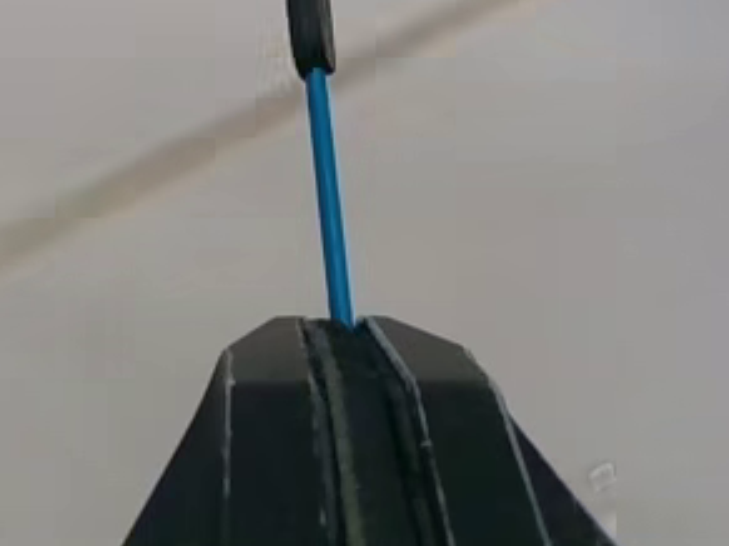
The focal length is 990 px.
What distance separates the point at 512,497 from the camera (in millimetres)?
65

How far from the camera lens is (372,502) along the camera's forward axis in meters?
0.07

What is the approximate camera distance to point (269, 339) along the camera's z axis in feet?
0.26

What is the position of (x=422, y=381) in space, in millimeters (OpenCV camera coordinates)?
(4, 8, 73)

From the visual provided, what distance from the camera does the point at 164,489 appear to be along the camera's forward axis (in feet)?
0.21

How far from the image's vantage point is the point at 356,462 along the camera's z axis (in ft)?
0.22

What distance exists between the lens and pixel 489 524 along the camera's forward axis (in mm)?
63

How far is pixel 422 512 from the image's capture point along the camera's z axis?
0.06 m

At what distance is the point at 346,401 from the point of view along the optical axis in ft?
0.24

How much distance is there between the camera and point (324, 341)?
8.1 cm
